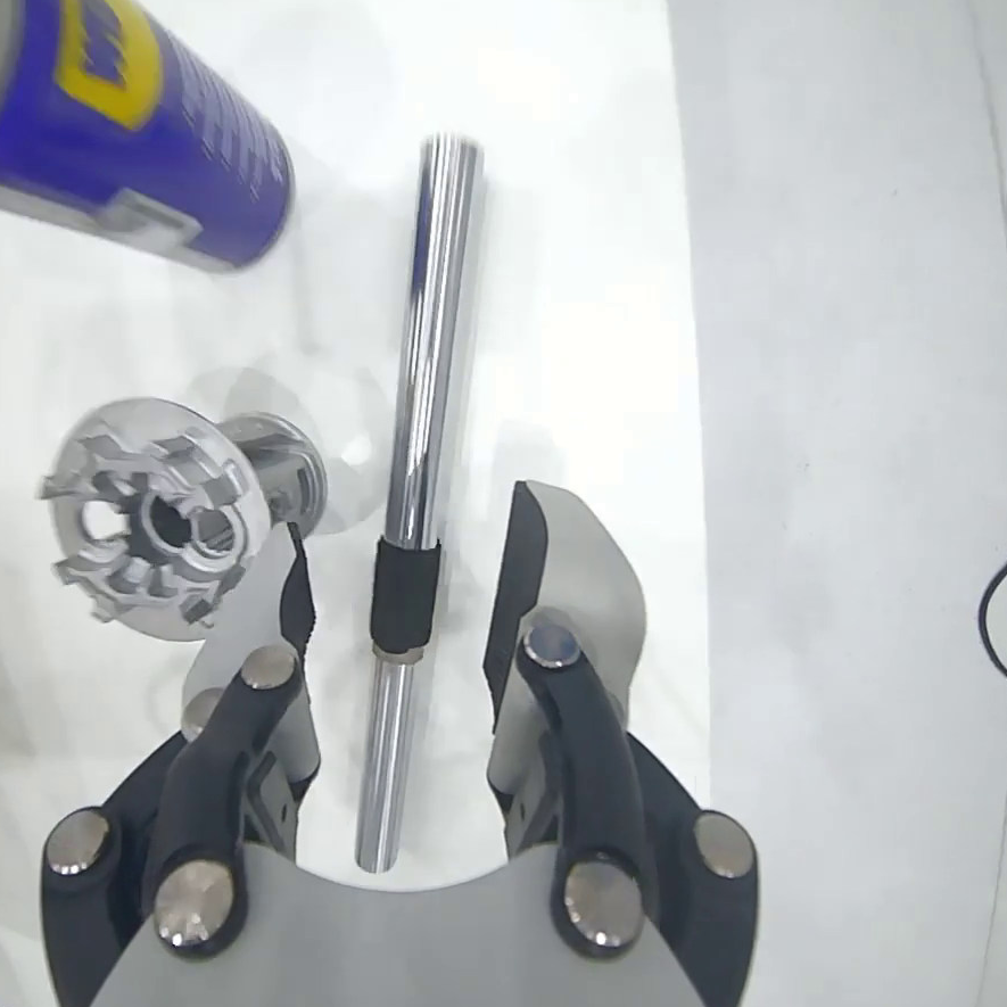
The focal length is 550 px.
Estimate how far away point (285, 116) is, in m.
0.153
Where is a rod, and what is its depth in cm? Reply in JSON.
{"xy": [429, 358], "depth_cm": 14.5}
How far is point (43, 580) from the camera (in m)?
0.212
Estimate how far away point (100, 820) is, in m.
0.069
